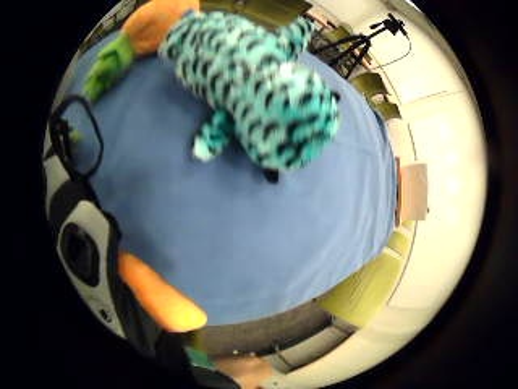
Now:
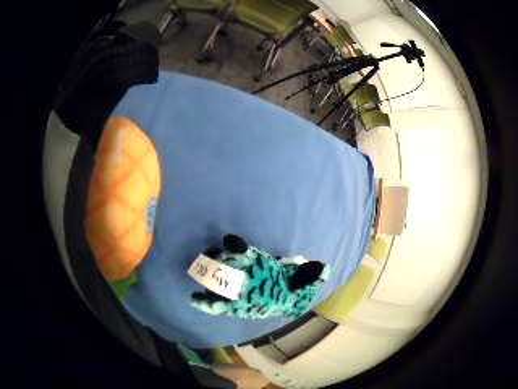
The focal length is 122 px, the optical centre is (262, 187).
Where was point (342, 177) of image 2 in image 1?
[344, 94]
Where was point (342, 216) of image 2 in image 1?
[355, 128]
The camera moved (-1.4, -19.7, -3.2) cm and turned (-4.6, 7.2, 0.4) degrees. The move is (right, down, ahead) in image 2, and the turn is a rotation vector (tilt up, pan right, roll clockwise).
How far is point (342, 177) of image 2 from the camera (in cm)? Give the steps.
In image 1: (344, 94)
Lens distortion: too large to triangulate
Depth by eye ≈ 22.5 cm
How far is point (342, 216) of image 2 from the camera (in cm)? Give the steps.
In image 1: (355, 128)
Lens distortion: too large to triangulate
Depth by eye ≈ 23.2 cm
